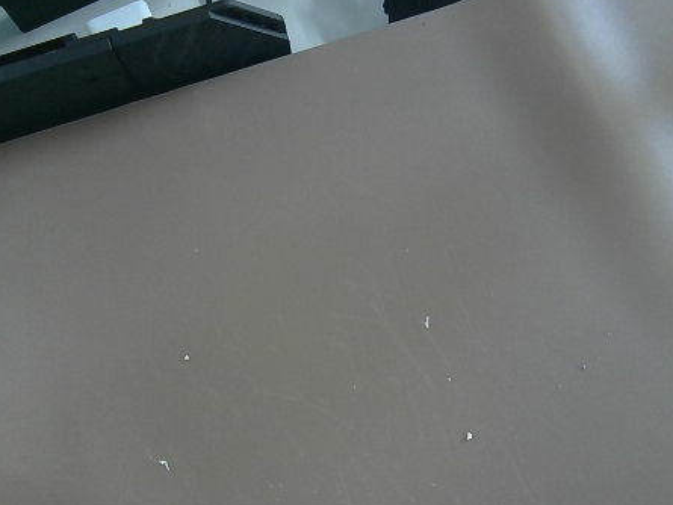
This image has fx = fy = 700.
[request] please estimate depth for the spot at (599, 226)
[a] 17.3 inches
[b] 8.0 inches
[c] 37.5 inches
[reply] a
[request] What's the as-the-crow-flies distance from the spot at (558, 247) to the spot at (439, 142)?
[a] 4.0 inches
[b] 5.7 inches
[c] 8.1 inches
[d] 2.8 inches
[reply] a
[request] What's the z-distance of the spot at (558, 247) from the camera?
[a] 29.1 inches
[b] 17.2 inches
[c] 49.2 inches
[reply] b
